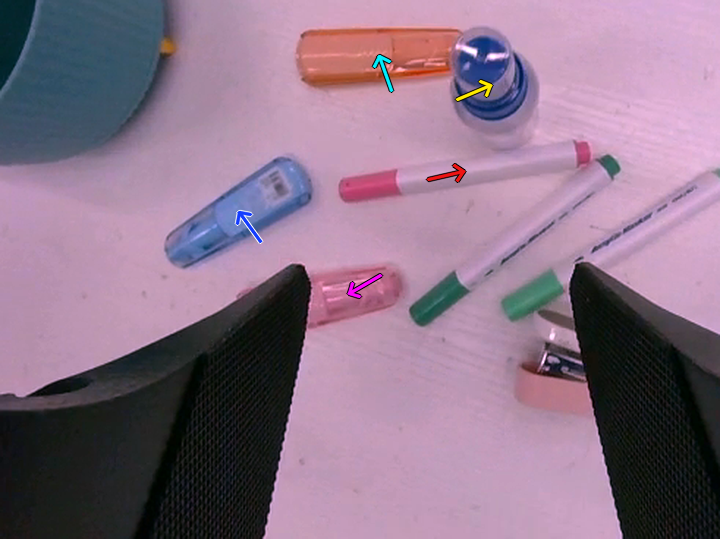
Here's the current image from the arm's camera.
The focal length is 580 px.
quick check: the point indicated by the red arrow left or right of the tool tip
right
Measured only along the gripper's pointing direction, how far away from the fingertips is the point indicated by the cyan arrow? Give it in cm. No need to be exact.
15 cm
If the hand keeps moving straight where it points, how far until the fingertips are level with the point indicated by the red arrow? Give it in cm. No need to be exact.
11 cm
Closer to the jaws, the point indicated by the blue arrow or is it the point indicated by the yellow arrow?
the point indicated by the yellow arrow
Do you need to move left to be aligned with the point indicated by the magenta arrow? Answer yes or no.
yes
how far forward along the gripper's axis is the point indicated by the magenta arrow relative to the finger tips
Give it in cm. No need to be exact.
6 cm
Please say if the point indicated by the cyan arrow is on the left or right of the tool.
left
